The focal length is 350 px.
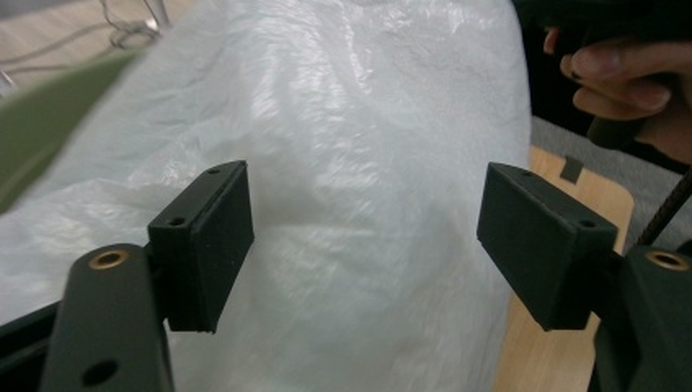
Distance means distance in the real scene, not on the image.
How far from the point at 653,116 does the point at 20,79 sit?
6.994ft

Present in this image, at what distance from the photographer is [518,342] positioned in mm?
302

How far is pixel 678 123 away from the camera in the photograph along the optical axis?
0.189 metres

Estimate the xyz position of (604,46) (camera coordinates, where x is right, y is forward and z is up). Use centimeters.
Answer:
(11.6, 15.5, 6.6)

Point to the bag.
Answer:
(351, 164)

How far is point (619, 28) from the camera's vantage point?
0.148m

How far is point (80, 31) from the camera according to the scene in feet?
6.002

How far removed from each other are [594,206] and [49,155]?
1.657 ft

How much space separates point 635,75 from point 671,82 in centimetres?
3.0

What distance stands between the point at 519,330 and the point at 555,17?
256 mm

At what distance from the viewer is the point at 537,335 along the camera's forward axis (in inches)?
12.10

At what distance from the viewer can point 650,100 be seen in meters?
0.172

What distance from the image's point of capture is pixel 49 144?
0.191 m

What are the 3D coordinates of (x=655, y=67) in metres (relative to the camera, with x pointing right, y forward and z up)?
(0.136, 0.154, 0.056)

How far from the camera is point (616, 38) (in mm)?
153

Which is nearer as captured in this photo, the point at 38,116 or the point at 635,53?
the point at 635,53

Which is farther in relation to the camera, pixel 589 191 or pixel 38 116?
pixel 589 191
